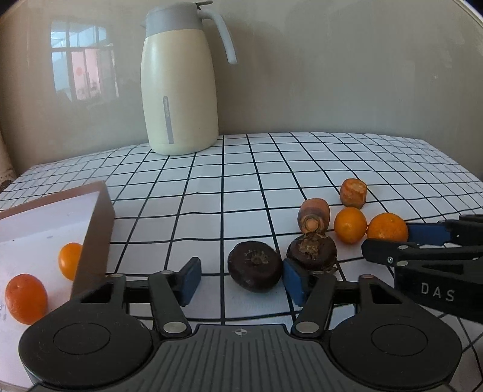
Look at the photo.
Would you say the dark round fruit @ x=255, y=266 is wider than 7.6 centimetres? Return a boolean. False
How far from the camera would you say the dark round fruit @ x=255, y=266 is? 14.5 centimetres.
What's the camera depth reading for the dark brown fruit @ x=314, y=252? 15.5 centimetres.
